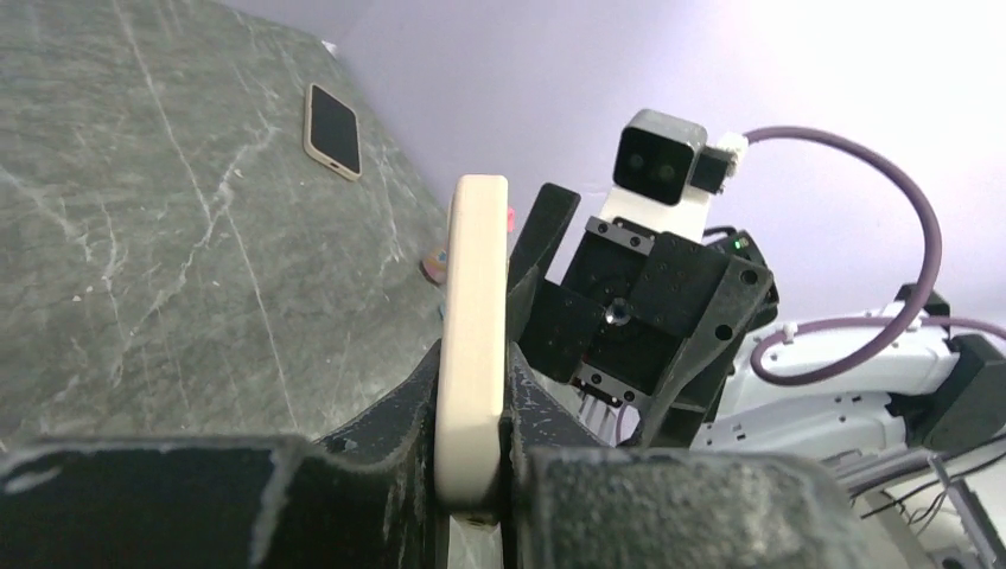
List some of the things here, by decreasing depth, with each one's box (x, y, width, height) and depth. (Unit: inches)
1. smartphone: [304, 83, 58, 98], 25.4 in
2. small colorful object: [420, 207, 95, 79], 25.0 in

